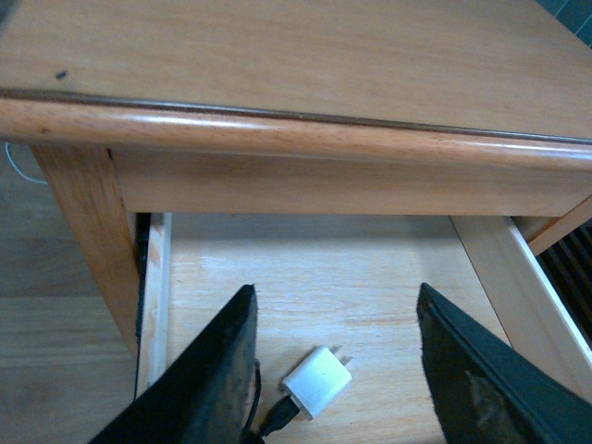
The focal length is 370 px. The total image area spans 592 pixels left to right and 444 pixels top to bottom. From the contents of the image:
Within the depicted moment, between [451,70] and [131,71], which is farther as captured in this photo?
[451,70]

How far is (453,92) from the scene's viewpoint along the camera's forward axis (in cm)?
25.1

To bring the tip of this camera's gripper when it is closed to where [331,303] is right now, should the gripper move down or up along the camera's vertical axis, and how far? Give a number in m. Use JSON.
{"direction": "down", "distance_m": 0.054}

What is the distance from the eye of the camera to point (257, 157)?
0.698ft

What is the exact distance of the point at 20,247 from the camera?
648mm

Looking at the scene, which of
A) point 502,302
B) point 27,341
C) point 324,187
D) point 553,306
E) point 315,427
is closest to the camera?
point 324,187

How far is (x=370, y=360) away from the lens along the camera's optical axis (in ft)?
1.11

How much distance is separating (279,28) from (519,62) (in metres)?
0.21

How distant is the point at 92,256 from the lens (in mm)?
277

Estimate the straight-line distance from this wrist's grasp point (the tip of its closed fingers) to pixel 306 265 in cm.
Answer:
28.1

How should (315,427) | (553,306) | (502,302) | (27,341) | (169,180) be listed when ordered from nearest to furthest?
(169,180) → (315,427) → (553,306) → (502,302) → (27,341)

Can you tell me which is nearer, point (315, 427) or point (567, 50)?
point (315, 427)

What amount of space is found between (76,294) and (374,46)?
60.8 centimetres

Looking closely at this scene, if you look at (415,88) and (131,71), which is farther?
(415,88)

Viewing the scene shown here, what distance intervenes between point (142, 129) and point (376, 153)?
12.5 centimetres

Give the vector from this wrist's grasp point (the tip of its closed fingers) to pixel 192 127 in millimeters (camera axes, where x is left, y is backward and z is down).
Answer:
(59, -79, -70)

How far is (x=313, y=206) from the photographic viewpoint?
26.5 cm

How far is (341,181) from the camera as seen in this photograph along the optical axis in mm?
245

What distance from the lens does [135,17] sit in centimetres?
21.8

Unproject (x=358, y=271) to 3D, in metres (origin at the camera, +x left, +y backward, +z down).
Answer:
(-0.067, -0.394, 0.047)

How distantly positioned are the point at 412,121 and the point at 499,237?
0.24 meters

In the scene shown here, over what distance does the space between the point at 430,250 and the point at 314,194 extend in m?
0.24

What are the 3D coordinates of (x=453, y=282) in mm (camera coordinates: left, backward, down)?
(-178, -413, 62)

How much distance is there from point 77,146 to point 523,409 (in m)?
0.20

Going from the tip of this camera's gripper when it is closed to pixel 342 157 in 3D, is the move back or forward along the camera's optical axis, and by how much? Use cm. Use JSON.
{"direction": "forward", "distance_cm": 10.7}

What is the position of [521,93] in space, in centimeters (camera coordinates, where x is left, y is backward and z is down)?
(-16.8, -27.2, -9.9)

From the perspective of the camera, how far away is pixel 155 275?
0.26m
